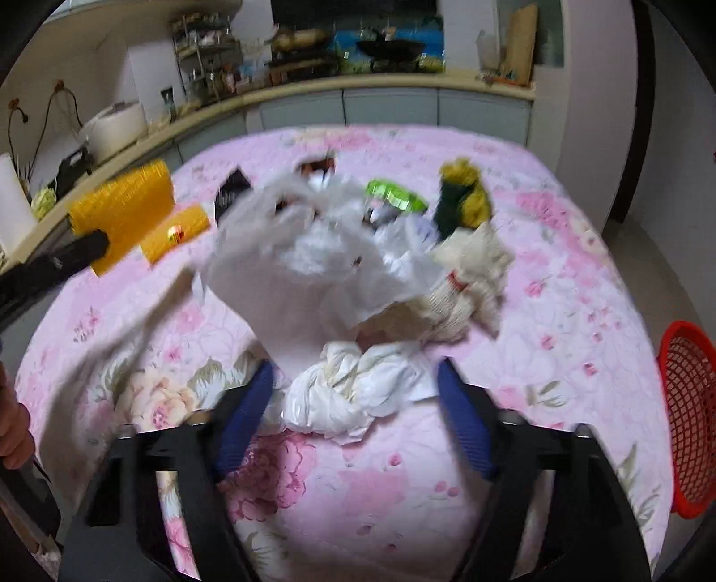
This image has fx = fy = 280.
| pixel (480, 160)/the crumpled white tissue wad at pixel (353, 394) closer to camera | The crumpled white tissue wad at pixel (353, 394) |
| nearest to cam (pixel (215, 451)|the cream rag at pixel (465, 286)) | Pixel (215, 451) |
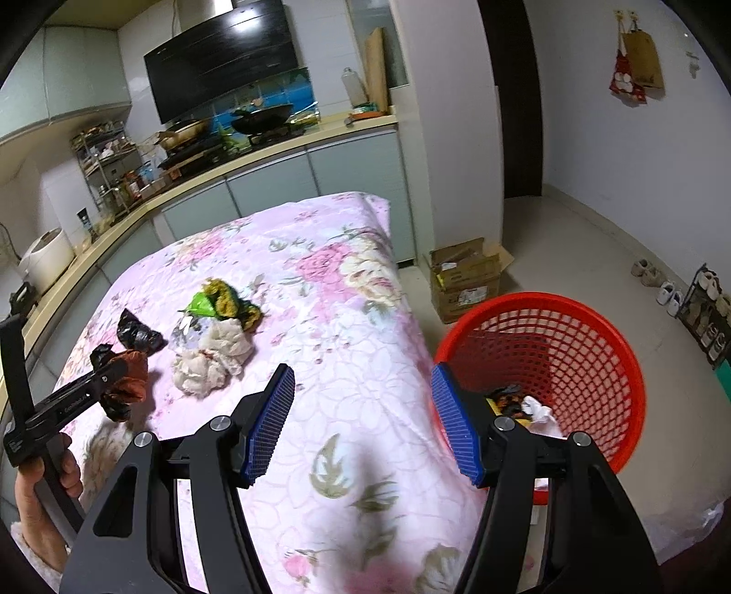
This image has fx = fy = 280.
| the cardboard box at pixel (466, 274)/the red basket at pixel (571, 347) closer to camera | The red basket |
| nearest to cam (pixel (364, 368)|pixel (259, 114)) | Pixel (364, 368) |
